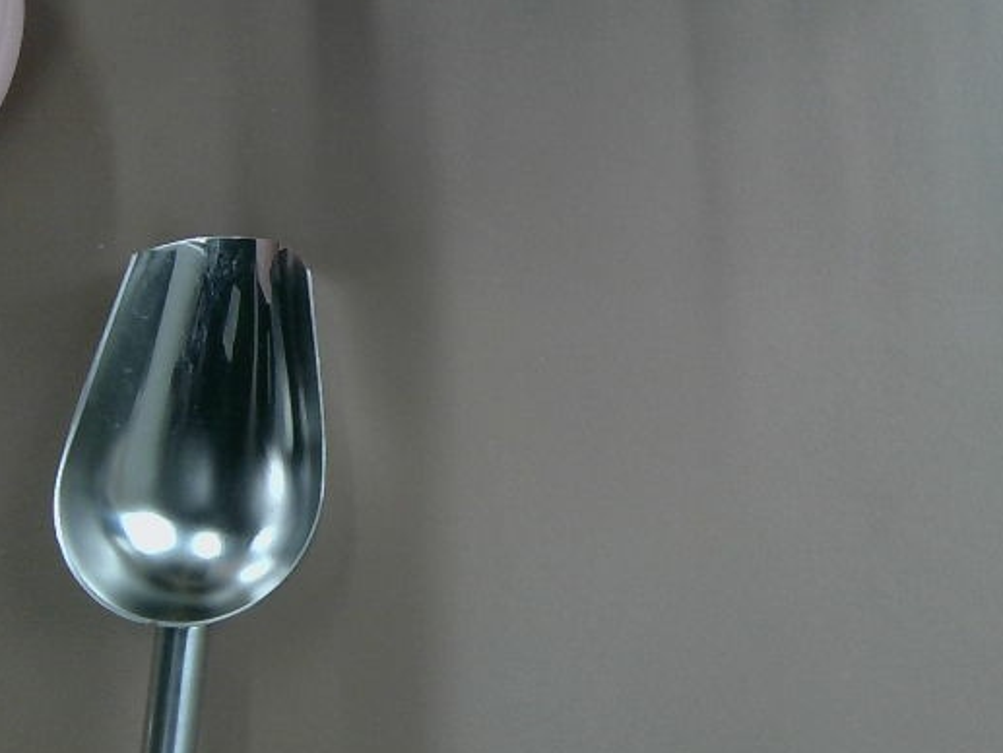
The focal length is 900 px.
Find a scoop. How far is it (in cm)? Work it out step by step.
Position in the image: (191, 455)
Edge pixels: (55, 486), (298, 561)
Apparent size = sqrt((298 - 55)^2 + (561 - 486)^2) = 254 px
Actual size: about 9.0 cm
Depth = focal length * actual size / apparent size = 900 * 9.0 / 254 = 31.9 cm
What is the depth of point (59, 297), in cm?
36.0
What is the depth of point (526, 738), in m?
0.364
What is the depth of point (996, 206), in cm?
36.0
